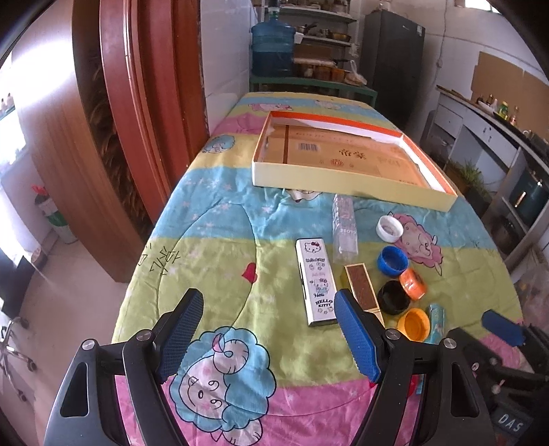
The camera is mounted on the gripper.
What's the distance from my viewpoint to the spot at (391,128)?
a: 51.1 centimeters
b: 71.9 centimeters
a
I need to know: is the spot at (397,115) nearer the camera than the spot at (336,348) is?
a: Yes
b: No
b
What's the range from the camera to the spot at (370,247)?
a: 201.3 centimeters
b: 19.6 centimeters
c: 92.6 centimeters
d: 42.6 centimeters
b
